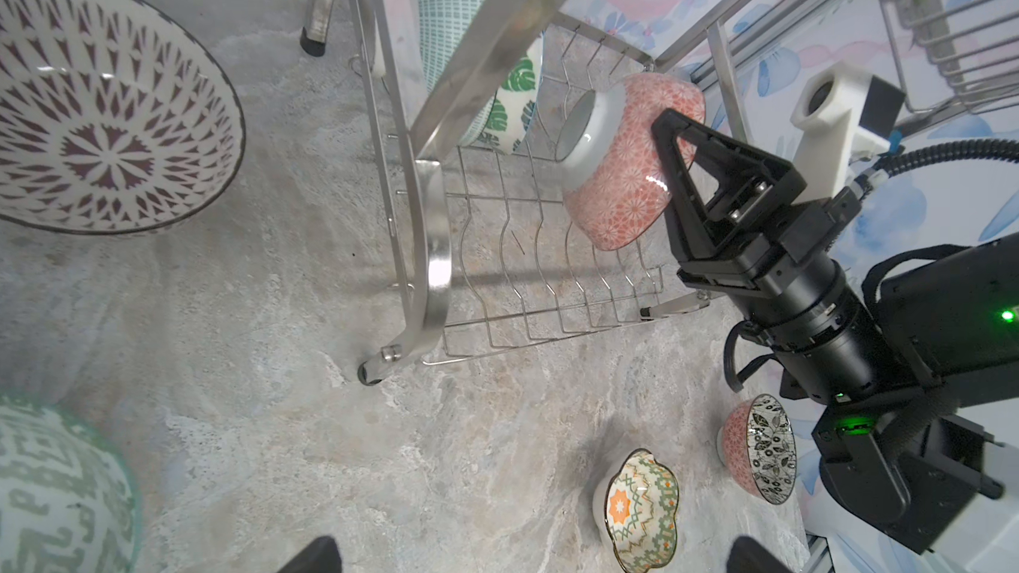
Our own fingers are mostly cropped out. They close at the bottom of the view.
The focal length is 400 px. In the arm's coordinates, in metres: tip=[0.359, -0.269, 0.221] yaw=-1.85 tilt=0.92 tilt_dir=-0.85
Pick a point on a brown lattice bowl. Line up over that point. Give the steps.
Brown lattice bowl: at (106, 106)
Spot straight below the gripper: (346, 489)
Gap right in the picture ≈ -0.141 m
Gap up in the picture ≈ 0.185 m
Picture right, in the arm's axes = (cos(yaw), sin(yaw)) = (cos(-1.85), sin(-1.85)) = (-0.276, -0.961)
Picture up, in the arm's axes = (-sin(yaw), cos(yaw)) = (0.961, -0.276)
Move = gap right × picture right + gap up × picture up = -0.141 × (-0.276, -0.961) + 0.185 × (0.961, -0.276) = (0.217, 0.084) m
Target = tip + move = (0.359, -0.269) + (0.217, 0.084) = (0.576, -0.185) m
Length of the move = √(0.217² + 0.084²) = 0.233 m
Lined up already (within 0.02 m)? 0.233 ≥ 0.02, so no
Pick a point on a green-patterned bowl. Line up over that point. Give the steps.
Green-patterned bowl: at (637, 503)
Spot straight below the gripper: (346, 489)
Gap right in the picture ≈ 0.266 m
Gap up in the picture ≈ -0.029 m
Picture right, in the arm's axes = (cos(yaw), sin(yaw)) = (cos(-1.85), sin(-1.85)) = (-0.276, -0.961)
Picture up, in the arm's axes = (-sin(yaw), cos(yaw)) = (0.961, -0.276)
Move = gap right × picture right + gap up × picture up = 0.266 × (-0.276, -0.961) + (-0.029) × (0.961, -0.276) = (-0.101, -0.248) m
Target = tip + move = (0.359, -0.269) + (-0.101, -0.248) = (0.258, -0.517) m
Length of the move = √((-0.101)² + (-0.248)²) = 0.268 m
Lined up already (within 0.02 m)? 0.268 ≥ 0.02, so no
